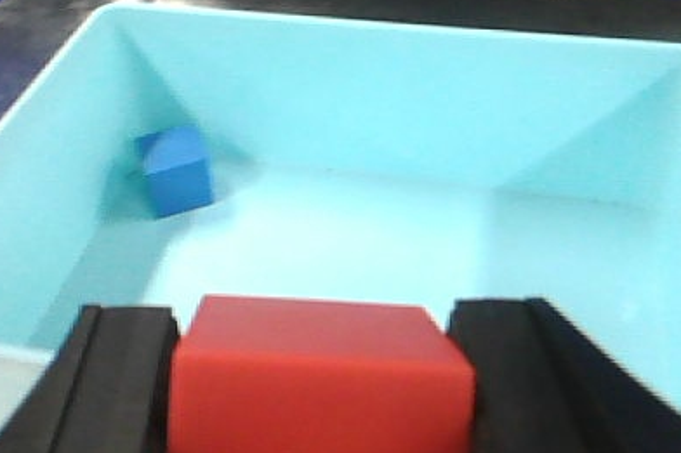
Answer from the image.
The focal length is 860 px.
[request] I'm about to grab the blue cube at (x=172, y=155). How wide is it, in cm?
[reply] Approx. 3.4 cm.
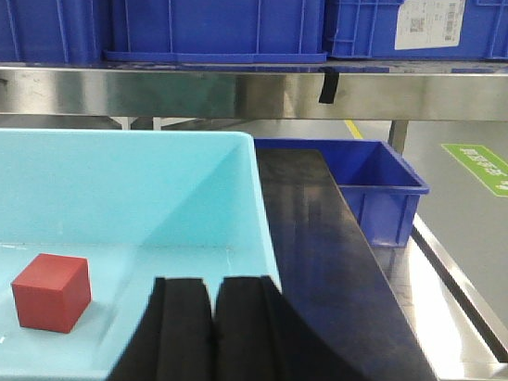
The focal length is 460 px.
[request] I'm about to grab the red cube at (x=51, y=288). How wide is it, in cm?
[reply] Approx. 5.0 cm.
